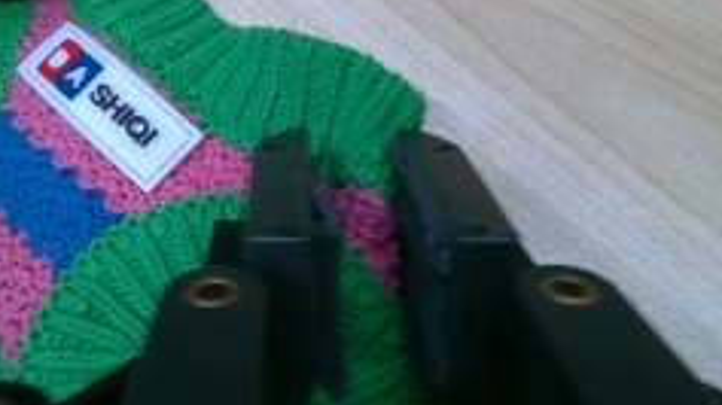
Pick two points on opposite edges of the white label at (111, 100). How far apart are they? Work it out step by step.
Physical span ≈ 1.3 cm
Edges: (81, 133), (135, 75)
Apparent span = √((135 − 81)² + (133 − 75)²) = 79 px
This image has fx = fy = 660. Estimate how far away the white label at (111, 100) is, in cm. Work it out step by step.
Depth = focal length × physical span / apparent span = 660 × 1.3 / 79 = 10.9 cm
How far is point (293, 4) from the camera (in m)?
0.135
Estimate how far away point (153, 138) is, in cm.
10.1
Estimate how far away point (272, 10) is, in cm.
13.5
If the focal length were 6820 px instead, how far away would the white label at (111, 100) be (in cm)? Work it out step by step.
Depth = focal length × physical span / apparent span = 6820 × 1.3 / 79 = 112.2 cm
